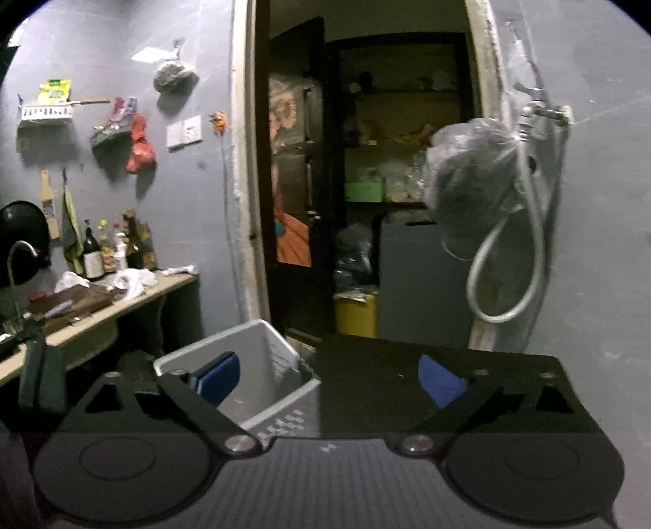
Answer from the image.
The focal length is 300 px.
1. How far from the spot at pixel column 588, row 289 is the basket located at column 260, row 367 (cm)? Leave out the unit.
50
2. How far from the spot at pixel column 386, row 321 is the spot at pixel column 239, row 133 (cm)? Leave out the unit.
92
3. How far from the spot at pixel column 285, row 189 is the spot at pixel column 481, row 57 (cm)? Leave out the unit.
132
